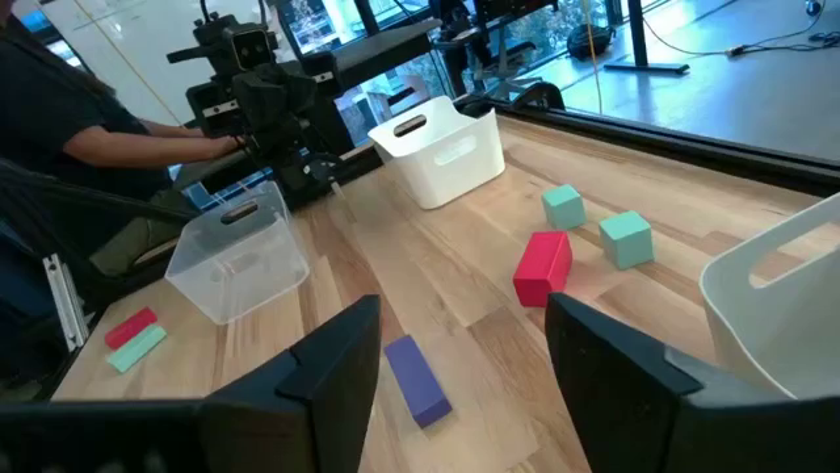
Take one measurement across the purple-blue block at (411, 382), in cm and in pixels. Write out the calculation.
Real size ≈ 2.5 cm
Edges: (400, 389), (431, 372)
Apparent size = √((431 − 400)² + (389 − 372)²) = 35 px
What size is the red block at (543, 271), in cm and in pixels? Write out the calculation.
Real size ≈ 6.8 cm
Edges: (528, 306), (561, 231)
Apparent size = √((561 − 528)² + (306 − 231)²) = 82 px
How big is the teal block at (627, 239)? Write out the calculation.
Real size ≈ 4.1 cm
Edges: (619, 214), (636, 264)
Apparent size = √((636 − 619)² + (264 − 214)²) = 53 px
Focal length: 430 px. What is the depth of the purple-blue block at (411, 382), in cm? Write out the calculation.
Depth = focal length × real size ÷ apparent size = 430 × 2.5 ÷ 35 = 30.7 cm
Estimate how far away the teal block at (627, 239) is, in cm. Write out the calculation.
Depth = focal length × real size ÷ apparent size = 430 × 4.1 ÷ 53 = 33.3 cm
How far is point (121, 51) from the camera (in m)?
2.60
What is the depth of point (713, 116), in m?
2.32
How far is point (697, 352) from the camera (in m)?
0.25
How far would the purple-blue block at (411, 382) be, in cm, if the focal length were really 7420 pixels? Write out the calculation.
Depth = focal length × real size ÷ apparent size = 7420 × 2.5 ÷ 35 = 530.0 cm
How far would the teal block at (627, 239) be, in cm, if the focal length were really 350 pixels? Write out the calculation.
Depth = focal length × real size ÷ apparent size = 350 × 4.1 ÷ 53 = 27.1 cm
